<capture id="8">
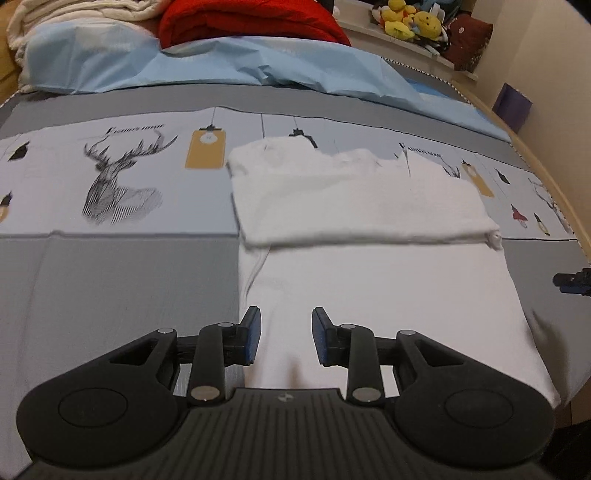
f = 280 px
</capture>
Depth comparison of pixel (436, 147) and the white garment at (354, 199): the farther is pixel (436, 147).
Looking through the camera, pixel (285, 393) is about 2.4 inches away.
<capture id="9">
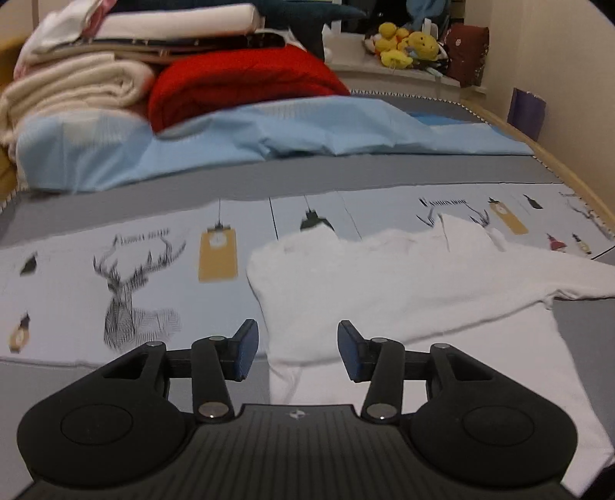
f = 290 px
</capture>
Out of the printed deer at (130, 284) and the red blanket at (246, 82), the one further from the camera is the red blanket.
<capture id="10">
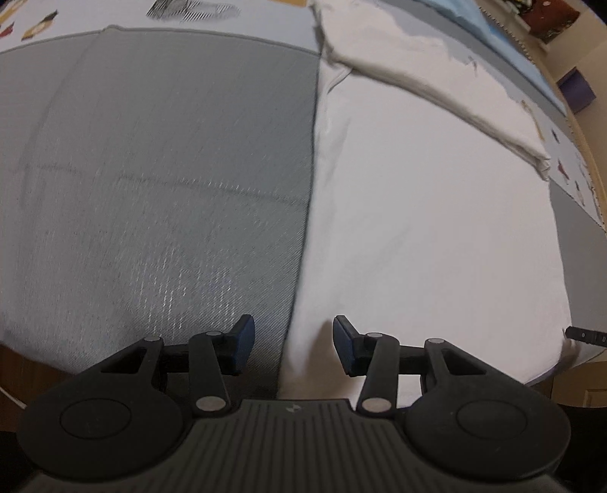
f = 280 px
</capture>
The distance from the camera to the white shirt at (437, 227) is 9.1 inches.
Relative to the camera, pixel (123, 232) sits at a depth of 6.2 inches.
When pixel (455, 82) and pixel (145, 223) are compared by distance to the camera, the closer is pixel (145, 223).
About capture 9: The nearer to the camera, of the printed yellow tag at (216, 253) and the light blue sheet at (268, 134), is the printed yellow tag.
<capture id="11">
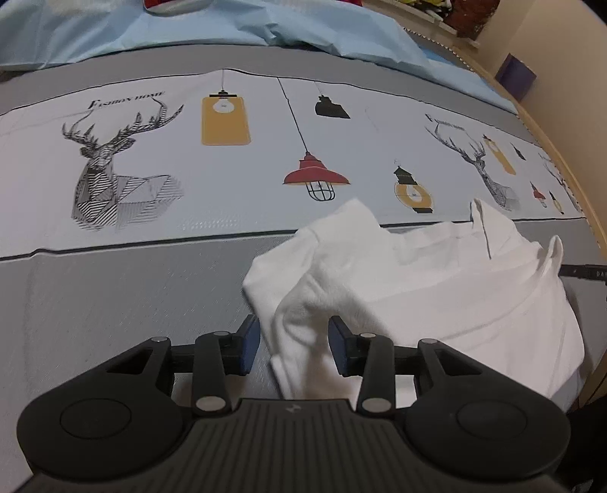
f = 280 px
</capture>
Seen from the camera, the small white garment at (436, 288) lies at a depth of 10.0 inches.
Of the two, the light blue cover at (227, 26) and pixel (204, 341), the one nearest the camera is pixel (204, 341).
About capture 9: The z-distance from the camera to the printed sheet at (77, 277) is 15.5 inches.
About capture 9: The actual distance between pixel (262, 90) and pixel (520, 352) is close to 30.1 inches.
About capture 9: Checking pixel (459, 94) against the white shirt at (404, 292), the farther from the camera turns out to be pixel (459, 94).
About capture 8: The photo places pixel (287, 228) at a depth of 13.4 inches.
